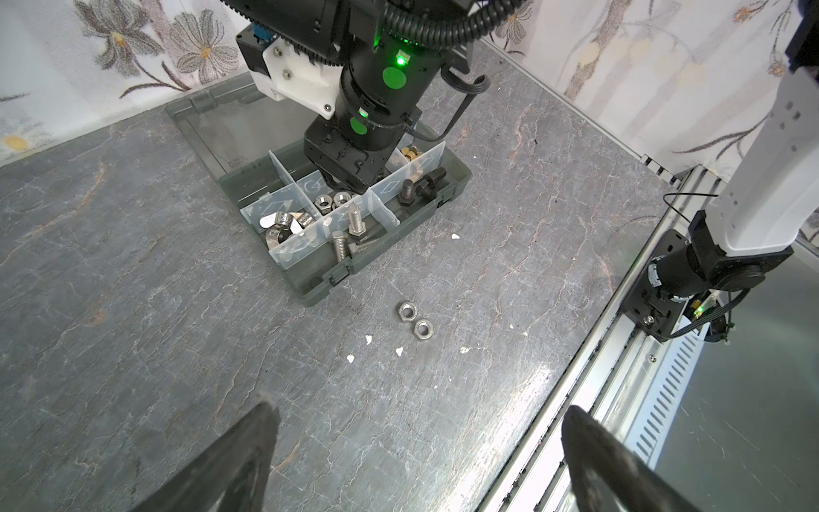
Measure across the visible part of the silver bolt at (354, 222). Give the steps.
True size ≈ 4.2 cm
Endpoints: (349, 206), (359, 236)
Size in pixels = √((359 − 349)² + (236 − 206)²) = 32 px
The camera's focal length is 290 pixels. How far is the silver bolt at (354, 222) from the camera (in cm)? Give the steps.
Depth = focal length × true size ÷ size in pixels = 290 × 4.2 ÷ 32 = 38.1 cm
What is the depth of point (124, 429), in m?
0.29
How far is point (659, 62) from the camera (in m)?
0.56
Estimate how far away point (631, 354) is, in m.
0.40
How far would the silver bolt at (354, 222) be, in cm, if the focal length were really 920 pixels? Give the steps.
Depth = focal length × true size ÷ size in pixels = 920 × 4.2 ÷ 32 = 120.8 cm
